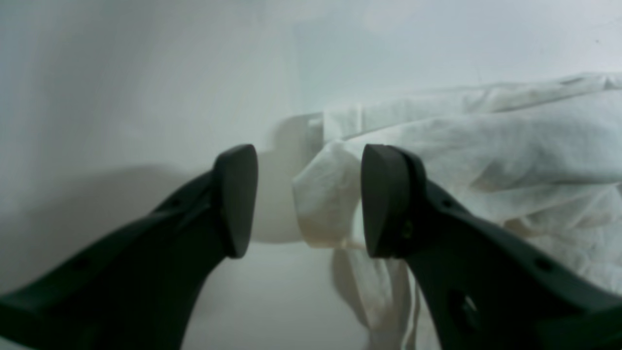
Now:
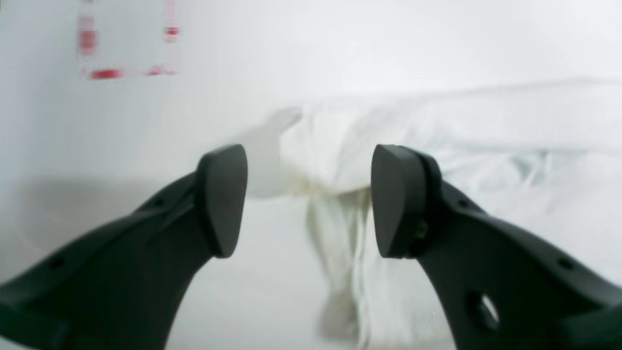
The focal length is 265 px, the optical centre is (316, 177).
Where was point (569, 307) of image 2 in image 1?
on the gripper
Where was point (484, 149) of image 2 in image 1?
[587, 18]
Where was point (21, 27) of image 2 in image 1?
out of view
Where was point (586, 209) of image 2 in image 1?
out of view
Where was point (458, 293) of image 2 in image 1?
on the gripper
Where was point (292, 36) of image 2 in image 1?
out of view
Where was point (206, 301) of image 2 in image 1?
hidden
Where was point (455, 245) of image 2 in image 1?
on the gripper
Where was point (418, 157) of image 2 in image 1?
on the gripper
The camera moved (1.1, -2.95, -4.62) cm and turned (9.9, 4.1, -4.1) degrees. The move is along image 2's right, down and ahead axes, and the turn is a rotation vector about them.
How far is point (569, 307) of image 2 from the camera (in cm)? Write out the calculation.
Same point in image 1: it moves with the camera, so can't triangulate
Depth ≈ 4.5 cm
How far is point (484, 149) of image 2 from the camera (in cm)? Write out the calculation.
Same point in image 1: (587, 18)
Lens distortion: too large to triangulate
Depth ≈ 21.8 cm
